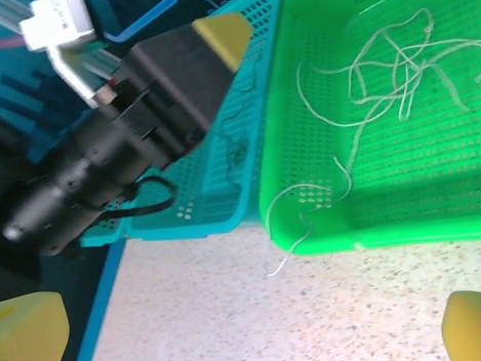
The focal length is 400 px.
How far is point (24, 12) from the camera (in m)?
0.77
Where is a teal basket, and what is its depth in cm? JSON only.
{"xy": [217, 179], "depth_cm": 63.0}
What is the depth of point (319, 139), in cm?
46.4
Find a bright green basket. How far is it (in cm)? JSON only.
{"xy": [443, 174], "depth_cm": 37.4}
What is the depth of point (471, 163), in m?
0.36
